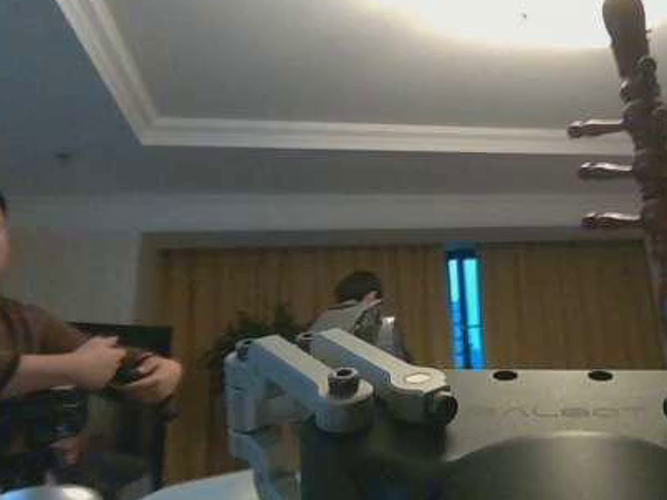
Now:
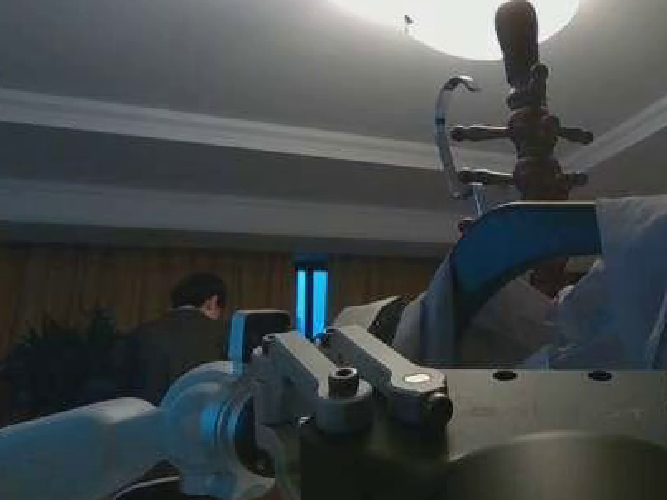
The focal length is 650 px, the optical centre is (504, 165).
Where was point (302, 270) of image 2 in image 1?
[453, 260]
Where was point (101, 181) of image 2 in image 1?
[271, 190]
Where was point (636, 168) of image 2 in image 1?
out of view
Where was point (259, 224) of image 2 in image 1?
[409, 219]
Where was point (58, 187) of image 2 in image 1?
[237, 199]
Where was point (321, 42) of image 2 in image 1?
[447, 44]
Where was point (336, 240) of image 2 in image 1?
[481, 230]
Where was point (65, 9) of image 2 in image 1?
[225, 43]
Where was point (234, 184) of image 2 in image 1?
[383, 184]
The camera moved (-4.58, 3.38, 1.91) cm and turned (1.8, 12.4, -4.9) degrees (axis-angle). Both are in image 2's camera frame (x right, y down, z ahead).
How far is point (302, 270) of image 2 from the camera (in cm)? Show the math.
Match in image 1: (453, 260)
Lens distortion: small
Corrected for the turn = (453, 260) rotated by (-1.8, -12.4, 4.9) degrees = (297, 274)
Shift in x = 297 - 302 = -5 px, too small to triangulate
Depth by eye ≈ 504.0 cm
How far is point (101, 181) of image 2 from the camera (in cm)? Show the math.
Match in image 1: (271, 190)
Lens distortion: small
Corrected for the turn = (271, 190) rotated by (-1.8, -12.4, 4.9) degrees = (93, 186)
Shift in x = 93 - 101 = -8 px, too small to triangulate
Depth by eye ≈ 384.0 cm
